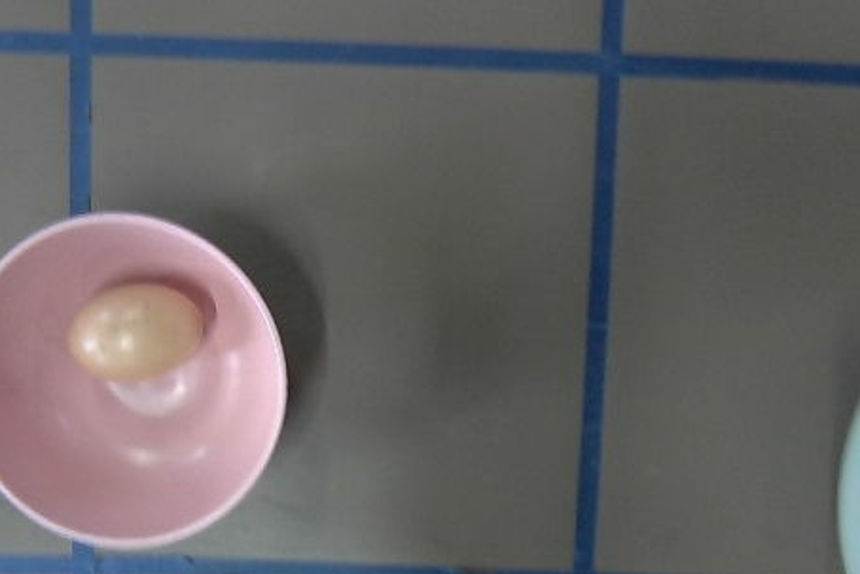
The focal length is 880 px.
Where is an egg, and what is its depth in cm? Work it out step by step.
Position in the image: (135, 332)
Endpoints: (69, 332), (201, 332)
Apparent span = 201 - 69 = 132 px
Physical span ≈ 5.7 cm
Depth = focal length * physical span / apparent span = 880 * 5.7 / 132 = 38.0 cm
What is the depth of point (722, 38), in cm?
39.4
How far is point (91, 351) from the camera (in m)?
0.381
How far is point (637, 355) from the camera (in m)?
0.411
